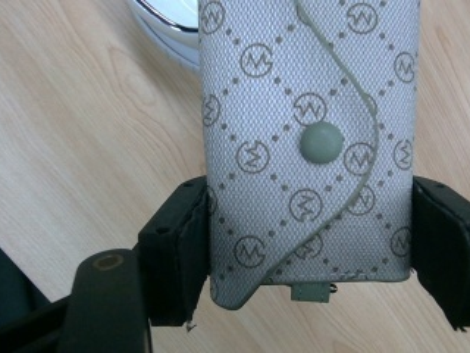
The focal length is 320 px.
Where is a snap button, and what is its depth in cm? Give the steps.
Position in the image: (310, 138)
Opposite edges: (314, 163), (327, 123)
Apparent span = sqrt((327 - 314)^2 + (163 - 123)^2) = 42 px
Real span ≈ 1.1 cm
Depth = focal length * real span / apparent span = 320 * 1.1 / 42 = 8.4 cm
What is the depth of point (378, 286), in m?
0.264
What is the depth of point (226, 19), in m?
0.078
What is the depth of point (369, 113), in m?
0.081
